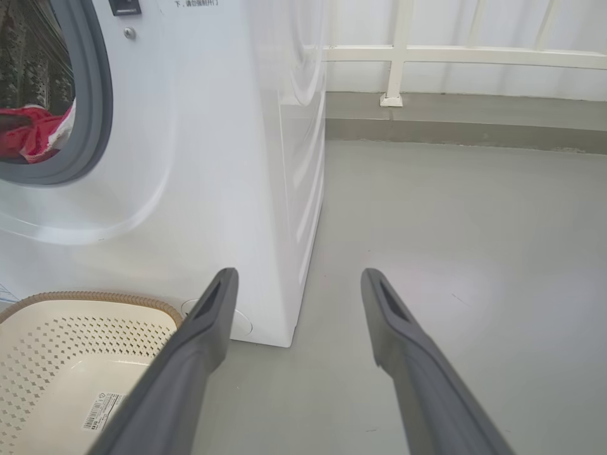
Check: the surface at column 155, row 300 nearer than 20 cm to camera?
No.
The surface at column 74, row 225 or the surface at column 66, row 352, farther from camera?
The surface at column 66, row 352.
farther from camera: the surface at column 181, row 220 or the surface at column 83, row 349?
The surface at column 83, row 349.
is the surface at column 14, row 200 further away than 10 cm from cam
Yes.
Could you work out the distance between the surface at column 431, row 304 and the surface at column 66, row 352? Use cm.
59.3 cm.
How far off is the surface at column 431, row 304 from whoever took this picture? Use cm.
53.0 cm.
